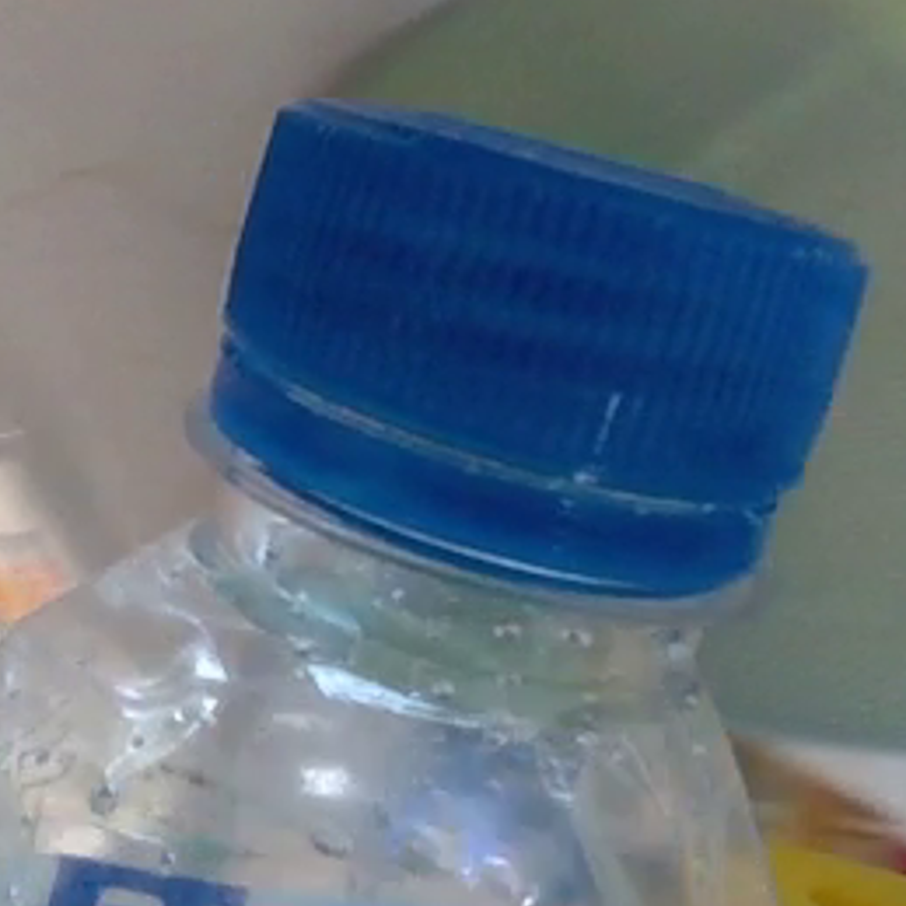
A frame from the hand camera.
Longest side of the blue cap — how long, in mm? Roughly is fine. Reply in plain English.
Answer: Maybe 33mm.
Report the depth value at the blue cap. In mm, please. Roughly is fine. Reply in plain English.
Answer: 70mm from the camera.
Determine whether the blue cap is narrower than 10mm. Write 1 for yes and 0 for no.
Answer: 0
